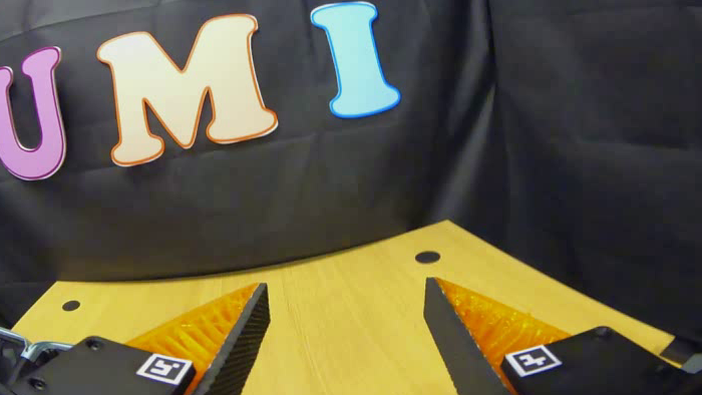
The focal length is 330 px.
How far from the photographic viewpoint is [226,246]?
68.8 centimetres

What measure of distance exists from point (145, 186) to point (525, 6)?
1118mm

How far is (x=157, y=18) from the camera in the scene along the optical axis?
1.575ft

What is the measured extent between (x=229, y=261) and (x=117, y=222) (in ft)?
0.917

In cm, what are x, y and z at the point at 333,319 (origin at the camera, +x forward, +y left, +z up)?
(54.2, 3.0, -25.2)

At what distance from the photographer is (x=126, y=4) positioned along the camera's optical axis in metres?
0.442

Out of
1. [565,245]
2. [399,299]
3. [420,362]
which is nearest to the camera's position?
[420,362]

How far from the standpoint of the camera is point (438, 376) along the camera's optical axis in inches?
14.80

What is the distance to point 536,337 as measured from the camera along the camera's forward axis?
0.099 metres

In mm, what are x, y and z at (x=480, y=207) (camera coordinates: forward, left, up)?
(892, -380, -43)

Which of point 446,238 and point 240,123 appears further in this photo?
point 446,238

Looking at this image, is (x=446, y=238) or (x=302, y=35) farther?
(x=446, y=238)

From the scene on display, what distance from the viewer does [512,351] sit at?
3.69 inches

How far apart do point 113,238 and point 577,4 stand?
4.419 feet

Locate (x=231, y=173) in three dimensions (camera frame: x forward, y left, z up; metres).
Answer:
(0.631, 0.248, 0.049)

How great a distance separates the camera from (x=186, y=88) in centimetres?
54.3

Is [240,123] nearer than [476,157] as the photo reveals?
Yes

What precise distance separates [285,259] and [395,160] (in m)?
0.374

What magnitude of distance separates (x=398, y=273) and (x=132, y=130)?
2.103ft

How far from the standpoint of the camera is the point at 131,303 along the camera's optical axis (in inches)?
22.74

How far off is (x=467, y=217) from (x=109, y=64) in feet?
3.286

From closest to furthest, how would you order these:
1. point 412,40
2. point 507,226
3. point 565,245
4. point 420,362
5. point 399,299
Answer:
point 420,362 → point 399,299 → point 412,40 → point 565,245 → point 507,226

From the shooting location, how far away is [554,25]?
628mm
